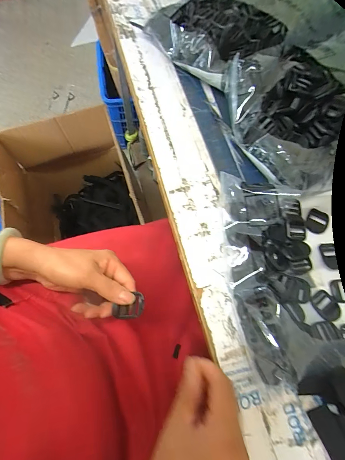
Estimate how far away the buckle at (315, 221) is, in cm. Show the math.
Opposite edges: (321, 211), (311, 233)
Physical size ≈ 3.6 cm
Apparent size = √((321 - 311)² + (233 - 211)²) = 24 px
Focal length ≈ 250 px
Distance from the camera = focal length · physical size / apparent size = 250 · 3.6 / 24 = 37.5 cm
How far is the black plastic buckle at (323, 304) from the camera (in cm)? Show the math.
Opposite edges: (314, 294), (337, 319)
Physical size ≈ 4.6 cm
Apparent size = √((337 - 314)² + (319 - 294)²) = 34 px
Distance from the camera = focal length · physical size / apparent size = 250 · 4.6 / 34 = 33.8 cm
